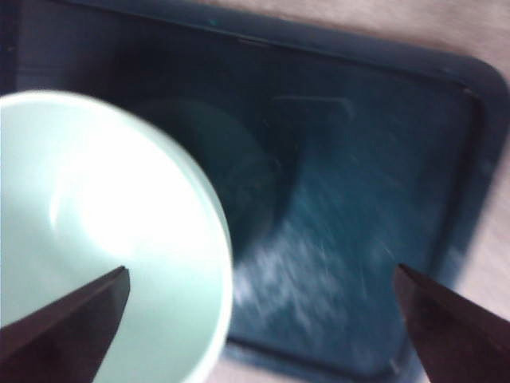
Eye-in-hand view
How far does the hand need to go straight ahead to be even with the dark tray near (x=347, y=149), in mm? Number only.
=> 52
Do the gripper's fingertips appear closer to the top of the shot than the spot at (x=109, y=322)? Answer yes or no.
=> yes
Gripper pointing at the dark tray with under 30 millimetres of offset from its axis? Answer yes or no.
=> no
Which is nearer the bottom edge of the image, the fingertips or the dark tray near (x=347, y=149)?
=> the fingertips
